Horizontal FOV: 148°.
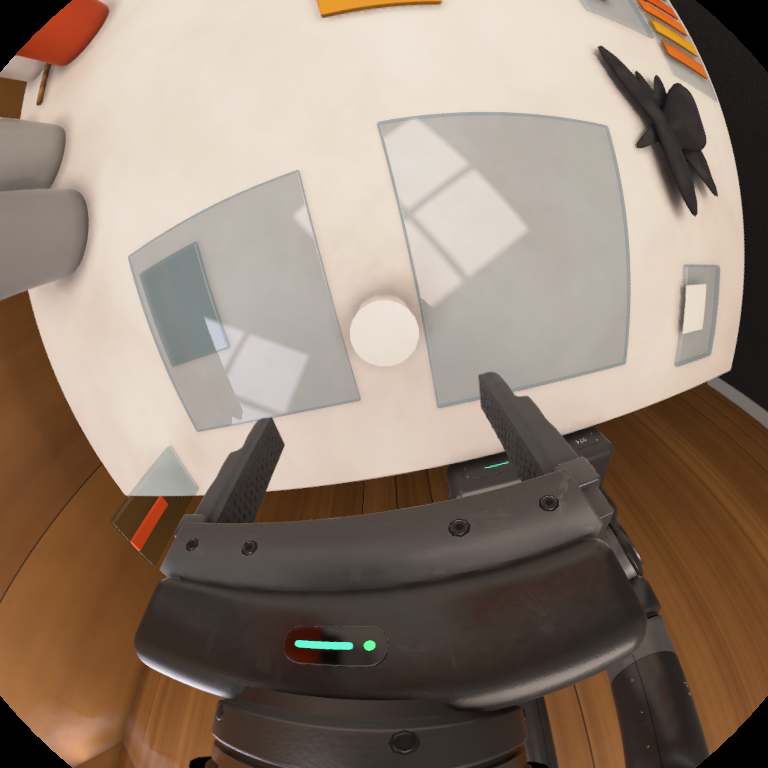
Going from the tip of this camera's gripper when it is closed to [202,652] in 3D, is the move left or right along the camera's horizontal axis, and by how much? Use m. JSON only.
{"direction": "left", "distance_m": 0.031}

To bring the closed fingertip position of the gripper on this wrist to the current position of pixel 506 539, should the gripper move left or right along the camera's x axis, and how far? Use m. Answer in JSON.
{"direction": "right", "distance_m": 0.029}

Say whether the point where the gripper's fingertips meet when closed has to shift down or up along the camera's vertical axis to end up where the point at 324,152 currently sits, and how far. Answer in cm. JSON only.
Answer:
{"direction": "up", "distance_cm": 31.1}

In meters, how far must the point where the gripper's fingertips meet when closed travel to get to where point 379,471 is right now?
0.385

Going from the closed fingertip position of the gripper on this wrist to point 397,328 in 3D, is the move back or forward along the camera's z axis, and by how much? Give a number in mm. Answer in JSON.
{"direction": "forward", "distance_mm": 182}

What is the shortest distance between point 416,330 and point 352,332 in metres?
0.074

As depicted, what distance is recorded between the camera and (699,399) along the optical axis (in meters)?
1.014

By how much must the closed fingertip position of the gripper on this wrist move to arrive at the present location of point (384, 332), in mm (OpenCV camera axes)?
(5, -74, 184)

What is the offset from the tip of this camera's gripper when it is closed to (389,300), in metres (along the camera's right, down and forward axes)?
(0.011, -0.111, 0.181)

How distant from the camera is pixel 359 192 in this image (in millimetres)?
322

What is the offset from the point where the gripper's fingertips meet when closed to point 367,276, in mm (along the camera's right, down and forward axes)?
(-17, -155, 217)

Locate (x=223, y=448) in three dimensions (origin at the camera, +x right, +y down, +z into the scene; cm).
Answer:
(-30.0, 12.0, 49.3)

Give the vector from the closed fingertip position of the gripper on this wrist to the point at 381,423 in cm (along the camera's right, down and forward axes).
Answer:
(0.1, 4.7, 31.5)

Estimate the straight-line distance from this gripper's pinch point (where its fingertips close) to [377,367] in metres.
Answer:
0.276

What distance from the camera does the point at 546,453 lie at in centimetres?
8.4

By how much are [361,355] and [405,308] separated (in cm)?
7.6

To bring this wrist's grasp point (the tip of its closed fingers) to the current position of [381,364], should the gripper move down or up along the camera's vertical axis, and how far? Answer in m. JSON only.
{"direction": "up", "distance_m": 0.038}

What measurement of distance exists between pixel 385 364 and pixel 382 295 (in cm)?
9.0

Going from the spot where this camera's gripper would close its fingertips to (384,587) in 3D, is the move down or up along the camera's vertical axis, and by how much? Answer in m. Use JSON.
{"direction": "down", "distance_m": 0.025}

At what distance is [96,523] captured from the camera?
590 mm
